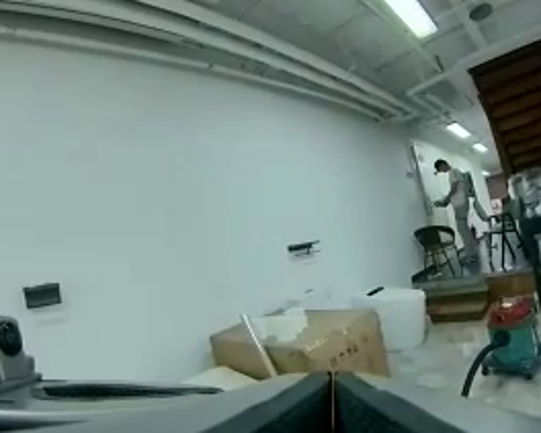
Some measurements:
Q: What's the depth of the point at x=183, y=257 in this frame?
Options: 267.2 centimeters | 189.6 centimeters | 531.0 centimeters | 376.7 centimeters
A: 189.6 centimeters
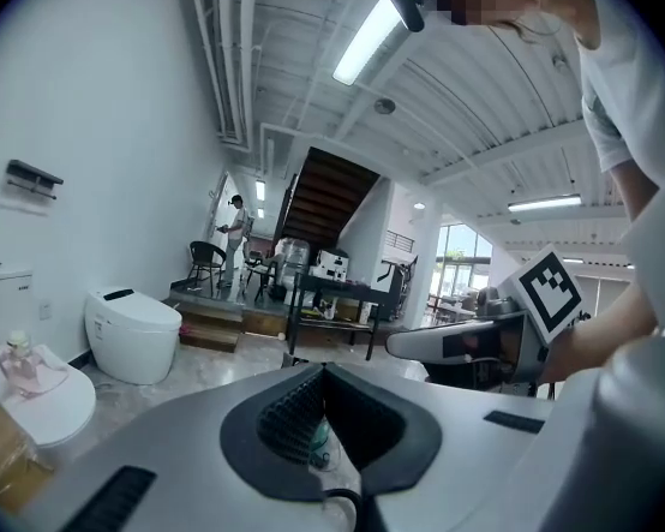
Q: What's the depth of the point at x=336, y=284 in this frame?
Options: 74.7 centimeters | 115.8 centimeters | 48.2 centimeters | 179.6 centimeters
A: 179.6 centimeters
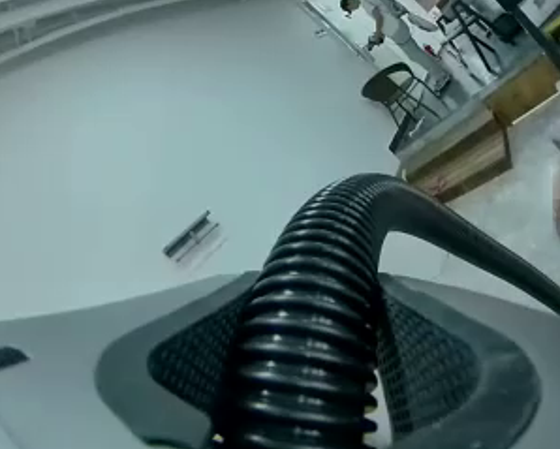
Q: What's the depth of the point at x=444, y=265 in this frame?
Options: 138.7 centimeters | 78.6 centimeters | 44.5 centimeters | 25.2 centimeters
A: 138.7 centimeters
